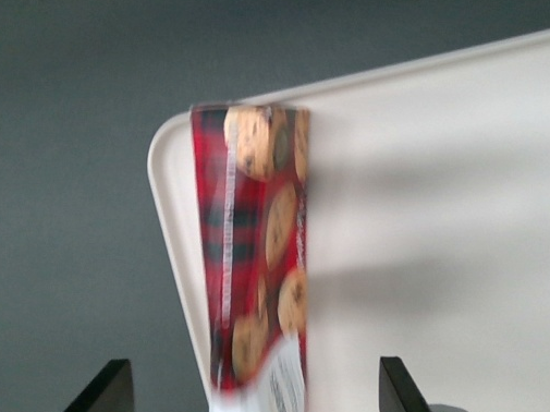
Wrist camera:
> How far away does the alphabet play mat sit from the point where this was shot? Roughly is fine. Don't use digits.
not visible
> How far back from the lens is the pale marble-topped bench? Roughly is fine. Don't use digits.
not in view
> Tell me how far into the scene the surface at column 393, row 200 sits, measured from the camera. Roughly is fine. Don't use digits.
ten inches
